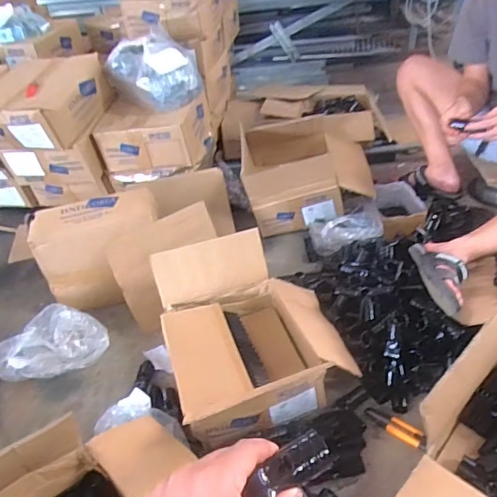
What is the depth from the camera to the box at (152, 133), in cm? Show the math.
Edges: (93, 137), (211, 129)
Actual size across the view ~ 37.3 cm
Size in pixels = sqrt((211 - 93)**2 + (137 - 129)**2) = 118 px
Focal length ~ 470 px
Distance from the camera = focal length * actual size / size in pixels = 470 * 37.3 / 118 = 148.6 cm
